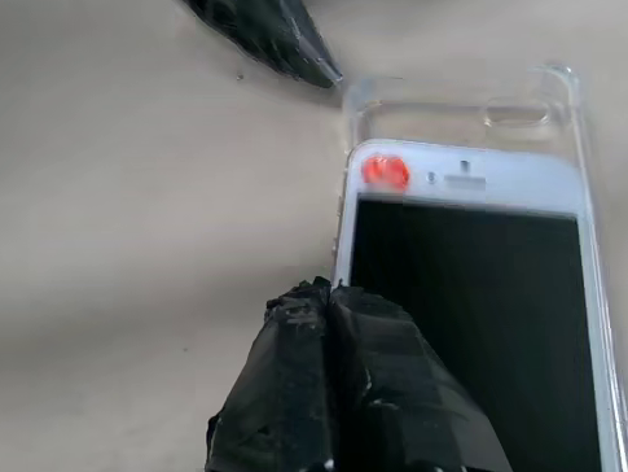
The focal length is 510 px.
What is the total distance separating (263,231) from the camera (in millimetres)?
137

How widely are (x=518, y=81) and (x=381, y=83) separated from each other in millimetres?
38

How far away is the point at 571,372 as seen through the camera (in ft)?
0.39

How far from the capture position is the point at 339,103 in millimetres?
154

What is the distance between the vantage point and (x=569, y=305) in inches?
4.87

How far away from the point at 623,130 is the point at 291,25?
0.09m

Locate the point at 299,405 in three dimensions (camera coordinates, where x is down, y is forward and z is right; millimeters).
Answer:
(20, 60, -2)

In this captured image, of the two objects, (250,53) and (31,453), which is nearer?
(31,453)

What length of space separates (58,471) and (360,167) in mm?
106

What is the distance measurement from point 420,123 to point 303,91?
0.04m

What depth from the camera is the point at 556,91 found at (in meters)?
0.15

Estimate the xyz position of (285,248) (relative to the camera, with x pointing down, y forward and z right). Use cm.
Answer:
(0.3, 13.5, -0.8)

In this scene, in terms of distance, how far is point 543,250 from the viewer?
5.10 inches

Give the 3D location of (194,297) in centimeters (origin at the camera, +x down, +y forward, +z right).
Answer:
(1.6, 12.9, -3.1)

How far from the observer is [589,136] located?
5.68 inches

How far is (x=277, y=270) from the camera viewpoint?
132 mm

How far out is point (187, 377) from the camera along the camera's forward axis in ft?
0.39

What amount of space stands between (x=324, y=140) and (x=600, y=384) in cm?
9.1

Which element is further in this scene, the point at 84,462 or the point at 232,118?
the point at 232,118

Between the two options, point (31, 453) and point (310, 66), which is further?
point (310, 66)

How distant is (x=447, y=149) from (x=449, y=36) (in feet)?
0.14
